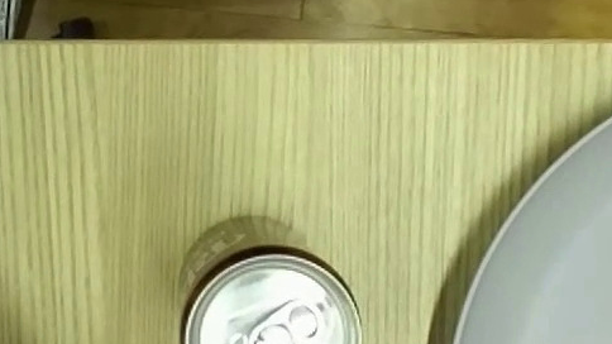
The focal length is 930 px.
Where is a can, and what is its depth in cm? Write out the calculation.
Pixel: (273, 318)
Endpoints: (182, 319), (359, 319)
Span in the image = 359 - 182 = 177 px
True span: about 5.4 cm
Depth = focal length * true span / span in the image = 930 * 5.4 / 177 = 28.4 cm
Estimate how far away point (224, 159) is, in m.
0.378
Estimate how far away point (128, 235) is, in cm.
38.3
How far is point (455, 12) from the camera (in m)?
1.067
